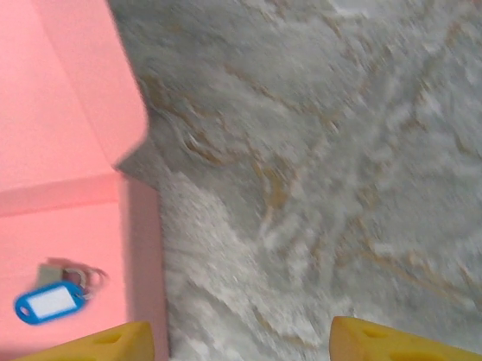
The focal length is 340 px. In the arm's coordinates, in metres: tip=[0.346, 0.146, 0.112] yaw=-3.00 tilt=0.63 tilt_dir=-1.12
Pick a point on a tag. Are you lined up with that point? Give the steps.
Tag: at (47, 304)
Where the gripper would land if lowered straight down: (279, 297)
Error right in the image ≈ -0.141 m
Error up in the image ≈ -0.004 m
Image right, in the arm's axes = (cos(yaw), sin(yaw)) = (cos(-3.00), sin(-3.00)) = (-0.990, -0.141)
Image up, in the arm's axes = (-sin(yaw), cos(yaw)) = (0.141, -0.990)
Move = error right × image right + error up × image up = -0.141 × (-0.990, -0.141) + (-0.004) × (0.141, -0.990) = (0.139, 0.024) m
Target = tip + move = (0.346, 0.146) + (0.139, 0.024) = (0.485, 0.170) m
Distance to move = √(0.139² + 0.024²) = 0.141 m
Lined up (within 0.02 m)? 0.141 ≥ 0.02, so no
